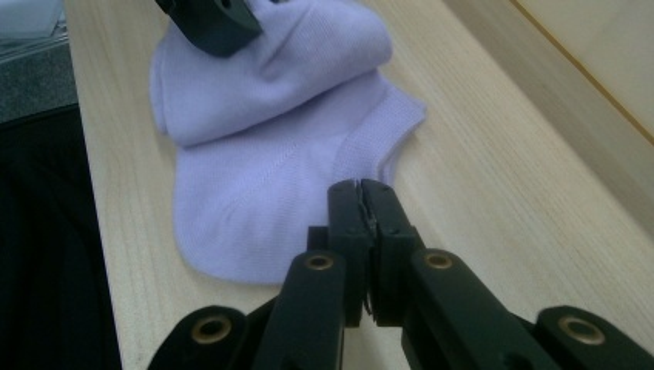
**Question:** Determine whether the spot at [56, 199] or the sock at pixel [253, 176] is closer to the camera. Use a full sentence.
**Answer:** Comparing the spot at [56, 199] and the sock at pixel [253, 176], the smaller distance from the camera belongs to the sock at pixel [253, 176].

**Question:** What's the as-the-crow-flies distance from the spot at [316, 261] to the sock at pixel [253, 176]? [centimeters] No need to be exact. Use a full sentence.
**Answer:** The straight-line distance between the spot at [316, 261] and the sock at pixel [253, 176] is 5 cm.

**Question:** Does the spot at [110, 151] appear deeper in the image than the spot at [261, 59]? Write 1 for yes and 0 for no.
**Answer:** 1

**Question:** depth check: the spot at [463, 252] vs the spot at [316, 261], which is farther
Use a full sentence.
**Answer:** For the spot at [463, 252] versus the spot at [316, 261], the deeper object is the spot at [463, 252].

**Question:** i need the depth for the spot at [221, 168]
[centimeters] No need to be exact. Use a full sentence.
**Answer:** The spot at [221, 168] appears at a camera distance of 11 cm.

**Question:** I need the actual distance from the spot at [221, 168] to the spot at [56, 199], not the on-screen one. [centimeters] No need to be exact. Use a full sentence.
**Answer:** Measured point to point, the spot at [221, 168] and the spot at [56, 199] are 20 cm apart.

